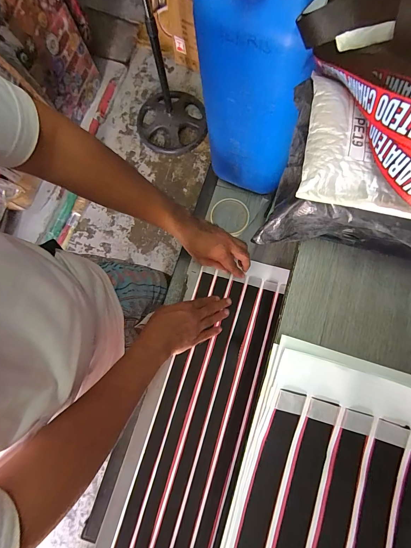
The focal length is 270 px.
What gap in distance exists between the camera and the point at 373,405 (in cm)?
26.1

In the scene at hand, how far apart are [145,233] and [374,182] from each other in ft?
4.559

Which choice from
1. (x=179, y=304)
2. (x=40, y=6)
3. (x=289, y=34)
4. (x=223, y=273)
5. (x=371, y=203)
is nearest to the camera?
(x=371, y=203)

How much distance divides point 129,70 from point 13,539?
2.227m

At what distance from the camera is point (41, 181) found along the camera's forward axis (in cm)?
158.2

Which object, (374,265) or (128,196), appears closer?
(374,265)

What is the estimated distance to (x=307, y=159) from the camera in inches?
9.09

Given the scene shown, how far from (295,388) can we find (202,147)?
1.583 metres

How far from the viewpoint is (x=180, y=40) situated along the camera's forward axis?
5.233 ft

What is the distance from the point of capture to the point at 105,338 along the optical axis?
48.8 cm

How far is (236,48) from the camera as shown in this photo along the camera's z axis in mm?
337

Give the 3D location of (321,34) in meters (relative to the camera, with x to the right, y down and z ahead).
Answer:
(0.110, -0.226, 0.251)

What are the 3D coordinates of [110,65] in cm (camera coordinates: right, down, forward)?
(-59.3, -130.7, 174.0)

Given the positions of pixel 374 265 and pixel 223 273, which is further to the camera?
pixel 223 273

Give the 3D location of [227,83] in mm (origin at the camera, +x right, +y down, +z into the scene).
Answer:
(32, -273, 387)

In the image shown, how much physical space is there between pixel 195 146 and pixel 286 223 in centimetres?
149.6

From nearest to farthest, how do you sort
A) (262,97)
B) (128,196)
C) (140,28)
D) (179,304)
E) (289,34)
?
1. (289,34)
2. (262,97)
3. (128,196)
4. (179,304)
5. (140,28)

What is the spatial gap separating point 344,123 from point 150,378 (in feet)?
1.322

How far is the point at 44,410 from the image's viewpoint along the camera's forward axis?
0.311 metres

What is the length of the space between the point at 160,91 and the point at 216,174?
1357mm

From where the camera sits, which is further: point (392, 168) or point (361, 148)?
point (361, 148)

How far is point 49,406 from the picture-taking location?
316mm

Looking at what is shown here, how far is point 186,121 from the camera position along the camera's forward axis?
1621 mm
